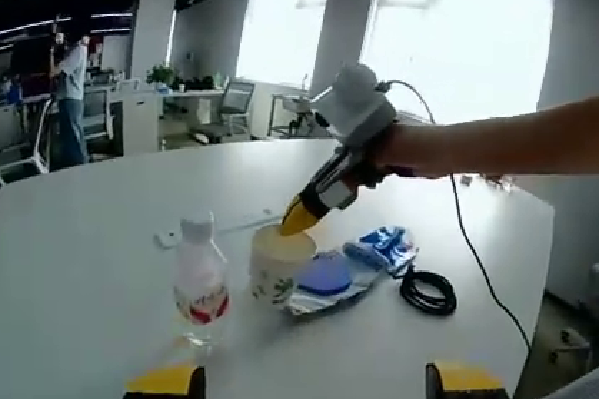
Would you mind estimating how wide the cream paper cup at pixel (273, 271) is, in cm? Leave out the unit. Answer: 5.3
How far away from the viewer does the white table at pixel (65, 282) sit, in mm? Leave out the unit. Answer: 355
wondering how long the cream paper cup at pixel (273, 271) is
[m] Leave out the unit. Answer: 0.078
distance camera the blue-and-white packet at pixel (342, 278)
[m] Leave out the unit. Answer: 0.491
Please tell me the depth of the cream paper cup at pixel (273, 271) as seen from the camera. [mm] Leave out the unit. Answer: 304
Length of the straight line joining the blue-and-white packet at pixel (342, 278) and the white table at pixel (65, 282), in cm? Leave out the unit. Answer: 46.7
